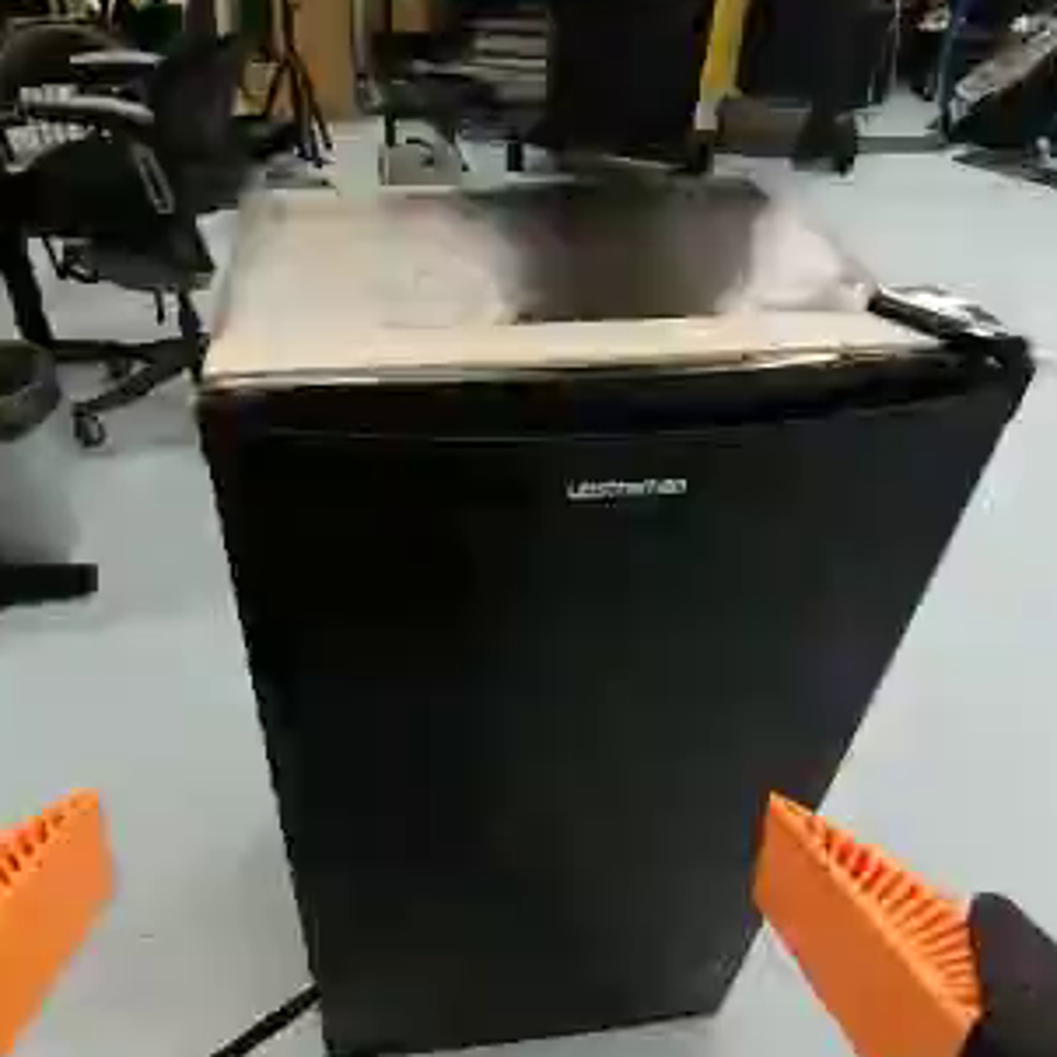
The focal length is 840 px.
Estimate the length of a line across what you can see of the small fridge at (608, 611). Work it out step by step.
Actual span ≈ 45.4 cm
Edges: (244, 628), (919, 598)
Span in the image = √((919 - 244)² + (628 - 598)²) = 676 px
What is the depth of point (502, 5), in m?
4.419
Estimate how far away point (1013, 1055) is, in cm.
11.0
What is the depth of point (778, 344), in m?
0.485
